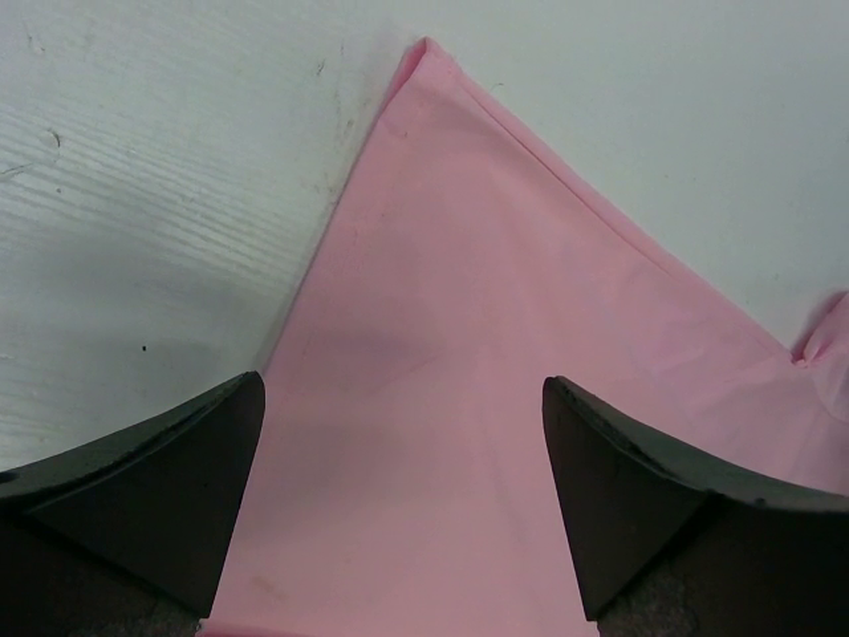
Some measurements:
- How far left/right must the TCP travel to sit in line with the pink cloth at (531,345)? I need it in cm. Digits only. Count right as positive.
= 5.9
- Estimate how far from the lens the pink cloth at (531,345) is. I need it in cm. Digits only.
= 26.2
